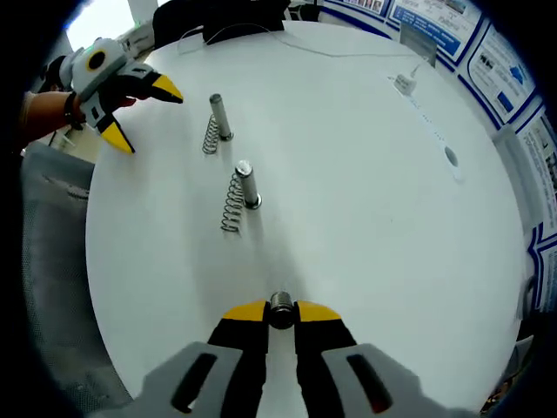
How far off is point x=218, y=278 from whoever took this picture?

14.4 cm.

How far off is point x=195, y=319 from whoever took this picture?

13.1 cm.

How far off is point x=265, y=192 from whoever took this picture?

16.8 cm.

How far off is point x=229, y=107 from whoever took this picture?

20.1 cm.

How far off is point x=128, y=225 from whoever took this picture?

15.0 cm.

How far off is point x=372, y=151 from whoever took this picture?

19.1 cm.

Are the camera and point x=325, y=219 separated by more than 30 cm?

Nope.

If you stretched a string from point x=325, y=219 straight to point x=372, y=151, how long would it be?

10.9 cm.

